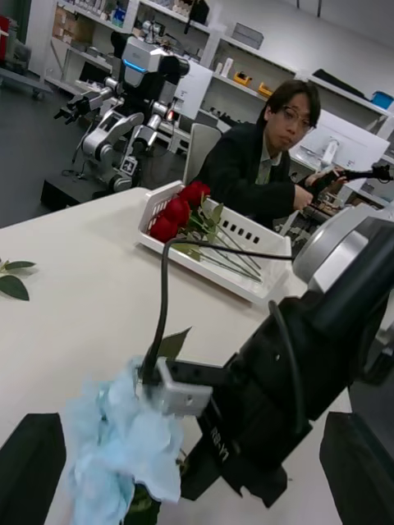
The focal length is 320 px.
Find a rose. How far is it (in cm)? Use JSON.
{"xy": [193, 194], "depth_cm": 86.4}
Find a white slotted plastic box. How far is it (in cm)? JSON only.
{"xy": [246, 234], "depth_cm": 94.1}
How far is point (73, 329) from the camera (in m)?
0.47
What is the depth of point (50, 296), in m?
0.51
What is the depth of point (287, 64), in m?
5.20
